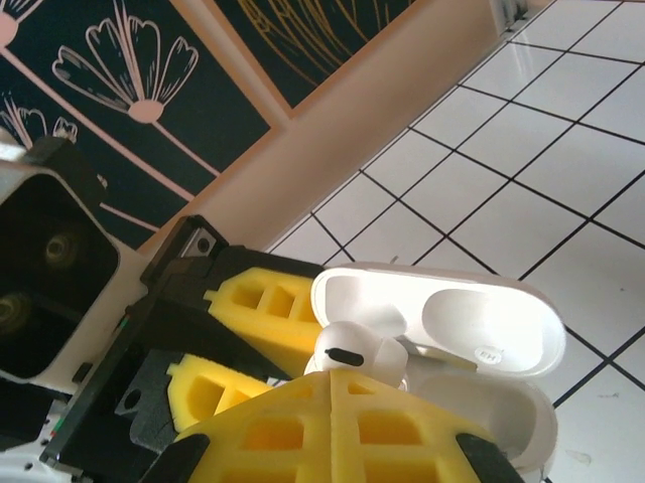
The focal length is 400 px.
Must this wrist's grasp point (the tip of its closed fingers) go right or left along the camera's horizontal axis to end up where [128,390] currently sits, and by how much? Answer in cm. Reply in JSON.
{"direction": "left", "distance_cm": 5.9}

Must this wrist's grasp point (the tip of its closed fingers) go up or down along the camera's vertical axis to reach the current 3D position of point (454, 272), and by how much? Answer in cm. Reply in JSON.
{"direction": "up", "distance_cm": 2.8}

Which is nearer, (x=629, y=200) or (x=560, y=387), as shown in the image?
(x=560, y=387)

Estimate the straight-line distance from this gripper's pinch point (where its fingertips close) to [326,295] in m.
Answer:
0.025

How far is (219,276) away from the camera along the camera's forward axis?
131mm

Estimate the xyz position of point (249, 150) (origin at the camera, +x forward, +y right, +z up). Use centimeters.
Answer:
(60.7, -11.1, 14.6)

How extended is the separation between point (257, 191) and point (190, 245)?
0.499 meters

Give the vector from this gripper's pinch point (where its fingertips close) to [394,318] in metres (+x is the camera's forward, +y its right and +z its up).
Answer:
(0.006, 0.016, 0.016)

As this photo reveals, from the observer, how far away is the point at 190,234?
15.9 cm

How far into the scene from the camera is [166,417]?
10.6 centimetres

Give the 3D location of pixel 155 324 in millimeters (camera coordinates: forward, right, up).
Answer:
(131, -55, -26)

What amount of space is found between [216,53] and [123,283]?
1.558 feet

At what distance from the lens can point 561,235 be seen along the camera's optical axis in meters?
0.391

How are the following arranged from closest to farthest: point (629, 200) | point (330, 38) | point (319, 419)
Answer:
point (319, 419) < point (629, 200) < point (330, 38)

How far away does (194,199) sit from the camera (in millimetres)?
608

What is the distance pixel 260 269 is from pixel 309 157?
547 mm

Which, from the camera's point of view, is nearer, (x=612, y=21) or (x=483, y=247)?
(x=483, y=247)

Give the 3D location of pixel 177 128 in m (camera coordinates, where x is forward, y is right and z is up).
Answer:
(0.548, -0.200, 0.163)

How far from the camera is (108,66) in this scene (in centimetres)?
47.8

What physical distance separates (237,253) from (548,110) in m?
0.500

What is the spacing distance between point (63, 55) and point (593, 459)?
0.643 meters

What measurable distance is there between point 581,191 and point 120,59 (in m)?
0.545

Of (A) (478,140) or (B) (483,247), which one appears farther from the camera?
(A) (478,140)

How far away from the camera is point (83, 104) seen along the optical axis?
486mm

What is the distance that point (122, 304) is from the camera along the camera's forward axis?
0.138 meters

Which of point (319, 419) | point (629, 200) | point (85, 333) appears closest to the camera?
point (319, 419)

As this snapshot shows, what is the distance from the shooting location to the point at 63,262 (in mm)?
100
